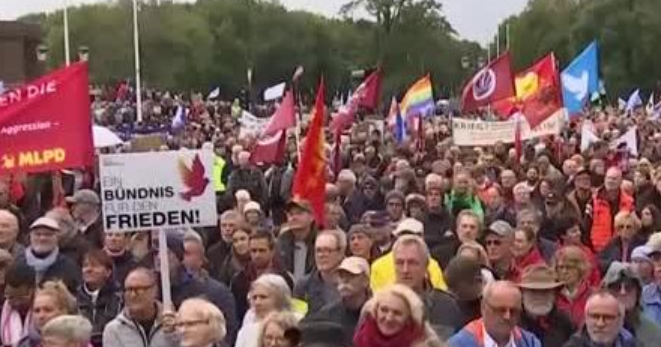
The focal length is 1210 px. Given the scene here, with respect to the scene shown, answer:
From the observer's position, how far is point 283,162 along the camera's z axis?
58.3ft

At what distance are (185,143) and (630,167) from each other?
917 cm

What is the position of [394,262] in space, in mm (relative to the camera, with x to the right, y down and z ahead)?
(405, 560, 7650)

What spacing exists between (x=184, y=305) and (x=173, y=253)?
3.54 metres

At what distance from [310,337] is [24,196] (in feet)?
33.7

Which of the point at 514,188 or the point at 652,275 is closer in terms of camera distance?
the point at 652,275

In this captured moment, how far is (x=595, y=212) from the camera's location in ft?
40.5

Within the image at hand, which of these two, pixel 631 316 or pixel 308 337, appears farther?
pixel 631 316

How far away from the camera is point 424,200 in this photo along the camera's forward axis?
38.4 ft

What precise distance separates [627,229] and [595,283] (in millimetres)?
2335

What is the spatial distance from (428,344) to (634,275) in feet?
7.22

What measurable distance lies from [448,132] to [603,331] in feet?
76.2

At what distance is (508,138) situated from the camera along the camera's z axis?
18459 millimetres

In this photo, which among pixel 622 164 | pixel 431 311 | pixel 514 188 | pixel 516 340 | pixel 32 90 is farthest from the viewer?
pixel 622 164

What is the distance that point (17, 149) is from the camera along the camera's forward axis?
10.7 meters

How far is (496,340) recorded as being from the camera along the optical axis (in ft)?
19.7

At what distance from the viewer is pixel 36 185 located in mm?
14863

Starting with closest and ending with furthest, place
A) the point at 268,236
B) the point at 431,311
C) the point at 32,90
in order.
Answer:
the point at 431,311
the point at 268,236
the point at 32,90

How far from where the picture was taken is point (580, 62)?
23015mm

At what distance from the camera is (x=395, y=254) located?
24.6 ft

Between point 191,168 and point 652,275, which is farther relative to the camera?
point 191,168

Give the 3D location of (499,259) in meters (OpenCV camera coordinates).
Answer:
(1.27, 0.65, 9.03)

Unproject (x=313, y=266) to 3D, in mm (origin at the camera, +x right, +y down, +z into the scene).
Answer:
(-132, 746, 9768)
